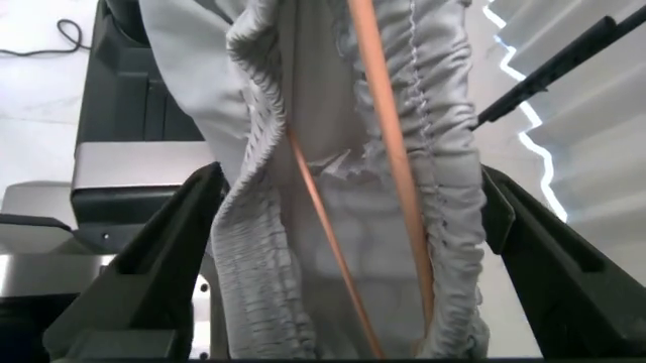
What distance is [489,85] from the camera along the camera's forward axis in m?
1.477

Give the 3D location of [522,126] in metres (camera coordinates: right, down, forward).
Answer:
(0.898, -0.242, 1.432)

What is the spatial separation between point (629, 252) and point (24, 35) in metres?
2.156

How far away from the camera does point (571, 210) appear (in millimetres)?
1272

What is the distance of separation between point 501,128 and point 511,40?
0.479m

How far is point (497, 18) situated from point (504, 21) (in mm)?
48

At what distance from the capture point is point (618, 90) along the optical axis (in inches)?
43.40

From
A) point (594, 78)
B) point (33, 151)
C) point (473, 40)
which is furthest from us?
point (473, 40)

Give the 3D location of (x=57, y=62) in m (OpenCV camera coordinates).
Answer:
(-0.865, -0.392, 1.059)

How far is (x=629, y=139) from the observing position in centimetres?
109.4

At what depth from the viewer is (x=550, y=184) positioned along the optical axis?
134.5cm

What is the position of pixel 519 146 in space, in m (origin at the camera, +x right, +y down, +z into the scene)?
(0.858, -0.148, 1.390)

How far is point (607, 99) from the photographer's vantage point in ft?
3.732

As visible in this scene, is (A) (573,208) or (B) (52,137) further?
(A) (573,208)

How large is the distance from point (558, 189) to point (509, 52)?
0.691 metres

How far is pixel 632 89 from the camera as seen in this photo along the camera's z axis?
1070 mm

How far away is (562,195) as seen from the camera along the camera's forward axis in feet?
4.280

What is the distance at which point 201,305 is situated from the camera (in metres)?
0.306

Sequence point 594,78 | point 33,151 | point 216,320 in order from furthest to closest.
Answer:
point 594,78, point 33,151, point 216,320

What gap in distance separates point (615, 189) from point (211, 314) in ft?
4.620

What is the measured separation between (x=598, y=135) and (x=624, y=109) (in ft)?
0.408

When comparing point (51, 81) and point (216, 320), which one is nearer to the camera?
point (216, 320)

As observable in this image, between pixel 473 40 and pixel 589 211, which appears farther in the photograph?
pixel 473 40
